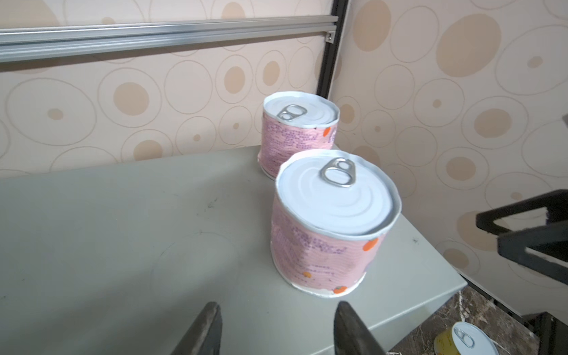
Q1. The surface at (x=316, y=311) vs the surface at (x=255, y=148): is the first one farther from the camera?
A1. Nope

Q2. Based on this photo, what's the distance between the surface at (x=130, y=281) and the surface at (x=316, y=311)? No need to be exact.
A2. 12 cm

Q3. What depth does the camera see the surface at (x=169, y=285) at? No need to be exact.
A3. 15 cm

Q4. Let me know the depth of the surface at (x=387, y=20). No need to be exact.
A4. 57 cm

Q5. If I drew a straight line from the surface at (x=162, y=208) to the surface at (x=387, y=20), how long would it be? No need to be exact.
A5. 64 cm

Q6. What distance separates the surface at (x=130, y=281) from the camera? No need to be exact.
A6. 15 cm

